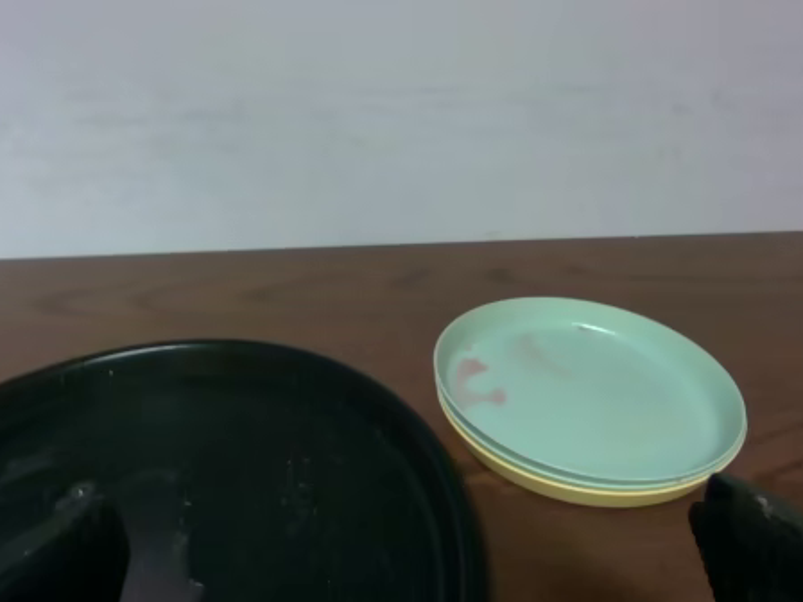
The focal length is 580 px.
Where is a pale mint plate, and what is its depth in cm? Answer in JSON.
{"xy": [581, 387], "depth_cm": 38.4}
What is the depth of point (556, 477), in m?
0.30
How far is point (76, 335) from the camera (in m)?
0.48
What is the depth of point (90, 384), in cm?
39.9
